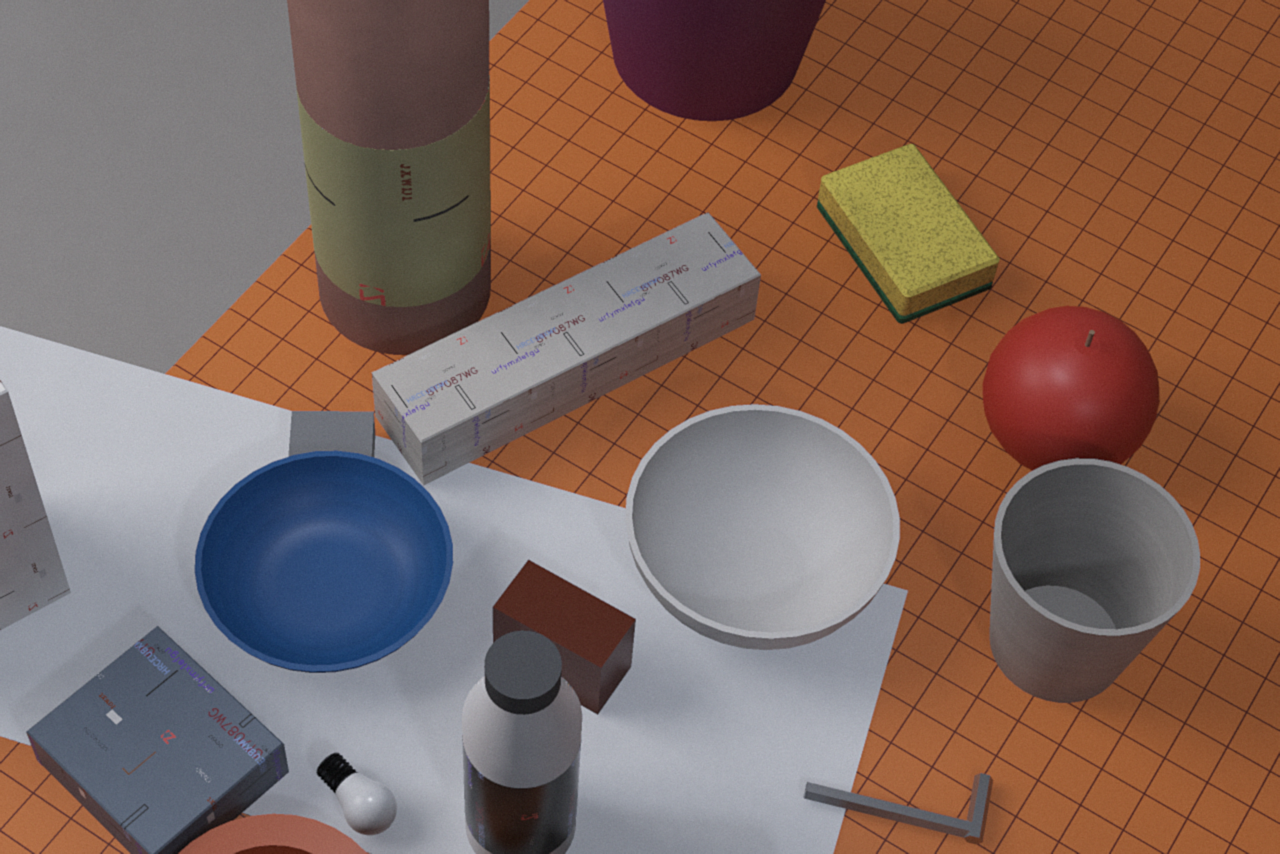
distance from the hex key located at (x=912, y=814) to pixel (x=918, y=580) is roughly 5 in
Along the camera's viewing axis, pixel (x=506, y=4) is 88 in out.
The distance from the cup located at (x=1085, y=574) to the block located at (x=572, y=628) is 10 in.
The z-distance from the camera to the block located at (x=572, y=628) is 40 in.
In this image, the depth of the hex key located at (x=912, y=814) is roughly 39 in.
